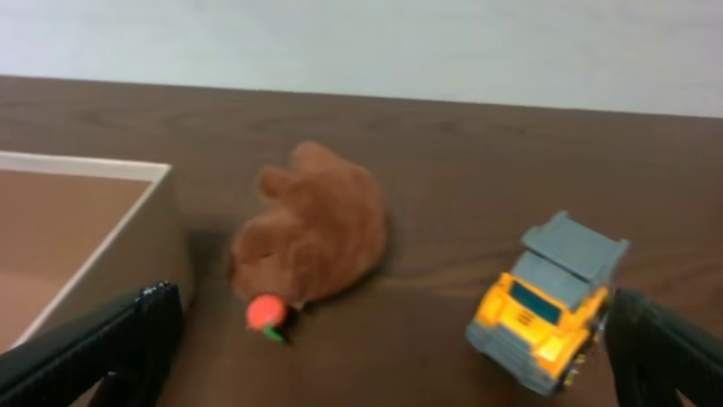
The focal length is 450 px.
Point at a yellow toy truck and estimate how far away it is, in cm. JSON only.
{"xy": [538, 323], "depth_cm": 24.9}
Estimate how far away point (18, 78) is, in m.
0.586
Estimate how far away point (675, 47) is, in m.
0.584
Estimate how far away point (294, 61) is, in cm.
58.8
